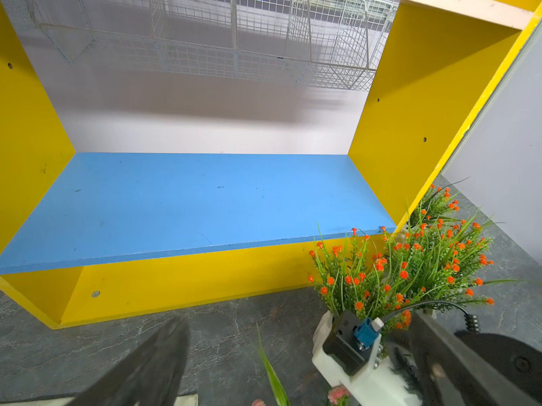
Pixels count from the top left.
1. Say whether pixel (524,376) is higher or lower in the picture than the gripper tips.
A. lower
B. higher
A
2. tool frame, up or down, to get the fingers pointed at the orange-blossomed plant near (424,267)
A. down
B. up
A
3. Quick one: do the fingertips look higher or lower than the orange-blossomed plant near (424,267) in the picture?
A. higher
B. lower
B
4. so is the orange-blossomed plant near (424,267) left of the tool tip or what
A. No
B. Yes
A
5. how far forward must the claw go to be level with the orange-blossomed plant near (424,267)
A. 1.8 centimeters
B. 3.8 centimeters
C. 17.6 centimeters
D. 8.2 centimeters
C
